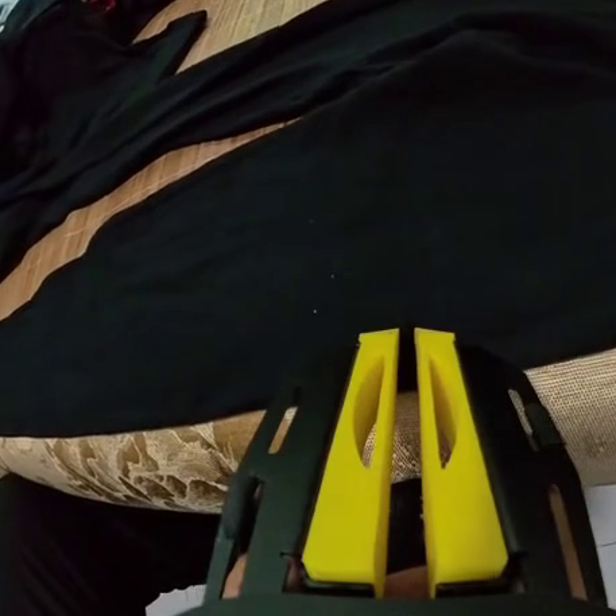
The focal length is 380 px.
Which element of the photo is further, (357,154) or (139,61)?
(139,61)

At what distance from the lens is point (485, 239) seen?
0.19 metres

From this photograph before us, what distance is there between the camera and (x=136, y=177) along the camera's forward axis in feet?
1.31

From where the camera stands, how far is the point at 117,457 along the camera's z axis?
298 mm

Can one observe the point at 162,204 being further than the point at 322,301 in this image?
Yes

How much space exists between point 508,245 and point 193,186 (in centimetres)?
26.6

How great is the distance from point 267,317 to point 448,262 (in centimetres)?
11.7

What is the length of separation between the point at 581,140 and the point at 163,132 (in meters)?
0.39

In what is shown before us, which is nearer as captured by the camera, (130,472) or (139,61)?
(130,472)

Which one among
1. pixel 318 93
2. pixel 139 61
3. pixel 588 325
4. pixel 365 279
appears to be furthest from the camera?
pixel 139 61

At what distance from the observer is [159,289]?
11.99 inches

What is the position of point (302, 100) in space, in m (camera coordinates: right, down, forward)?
(-0.012, -0.173, 0.296)

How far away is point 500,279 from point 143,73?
0.58m

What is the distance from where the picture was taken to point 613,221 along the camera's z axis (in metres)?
0.16

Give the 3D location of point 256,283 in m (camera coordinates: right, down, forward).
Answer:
(-0.035, -0.016, 0.257)

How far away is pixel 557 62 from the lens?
197 millimetres

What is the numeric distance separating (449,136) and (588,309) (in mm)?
140

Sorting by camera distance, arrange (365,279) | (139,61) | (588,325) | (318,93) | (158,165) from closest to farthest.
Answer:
(588,325), (365,279), (318,93), (158,165), (139,61)

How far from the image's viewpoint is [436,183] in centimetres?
21.4

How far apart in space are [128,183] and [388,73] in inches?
11.94

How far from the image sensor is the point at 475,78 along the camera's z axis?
0.21 metres

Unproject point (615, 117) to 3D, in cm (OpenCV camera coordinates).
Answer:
(18.6, -13.3, 17.1)

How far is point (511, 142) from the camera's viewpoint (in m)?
0.20
